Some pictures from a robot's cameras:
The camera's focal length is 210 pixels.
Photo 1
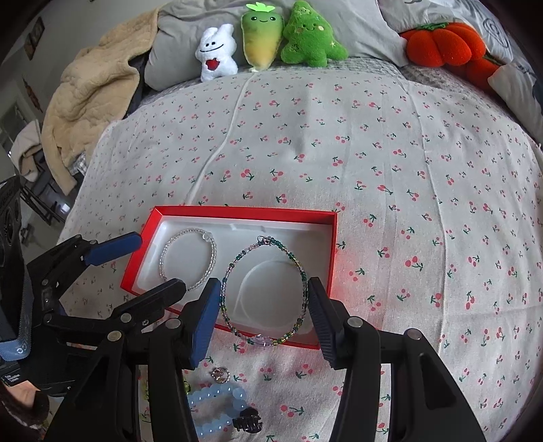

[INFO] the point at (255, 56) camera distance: 406 mm.
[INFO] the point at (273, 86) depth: 308 mm.
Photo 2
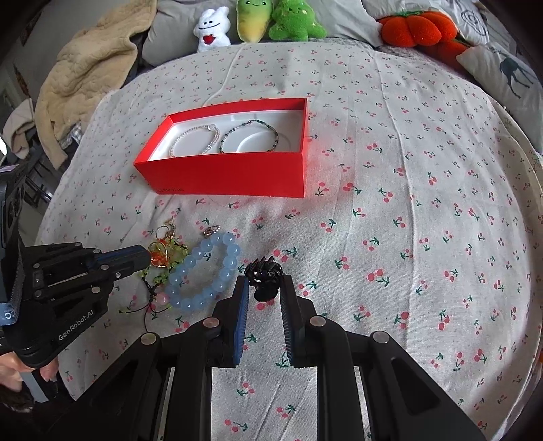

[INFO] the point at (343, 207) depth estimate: 178 mm.
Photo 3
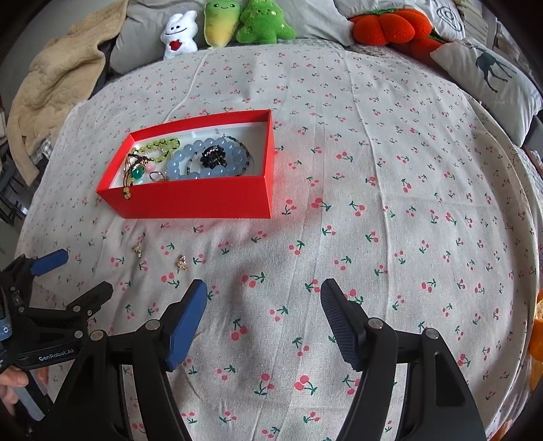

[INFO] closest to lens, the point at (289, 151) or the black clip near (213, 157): The black clip near (213, 157).
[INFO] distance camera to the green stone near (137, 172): 180 mm.
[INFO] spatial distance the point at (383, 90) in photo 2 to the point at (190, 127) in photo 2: 323 mm.
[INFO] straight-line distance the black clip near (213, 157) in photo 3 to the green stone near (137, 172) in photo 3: 86 mm.
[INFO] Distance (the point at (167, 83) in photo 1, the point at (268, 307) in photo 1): 869 mm.
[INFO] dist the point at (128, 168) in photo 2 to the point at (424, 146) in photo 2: 425 mm.
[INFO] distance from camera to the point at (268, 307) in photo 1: 145 mm.
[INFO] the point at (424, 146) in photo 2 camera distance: 197 mm.
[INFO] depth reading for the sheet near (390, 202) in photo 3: 181 mm.
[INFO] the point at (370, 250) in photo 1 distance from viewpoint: 175 mm.
